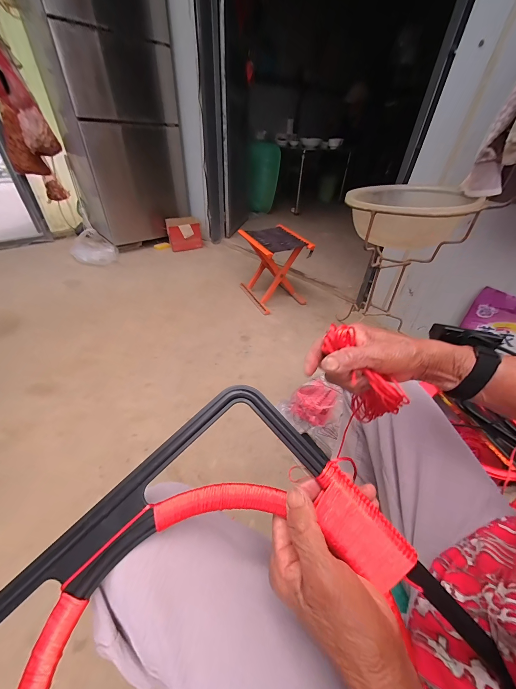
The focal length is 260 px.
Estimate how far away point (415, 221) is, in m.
0.693
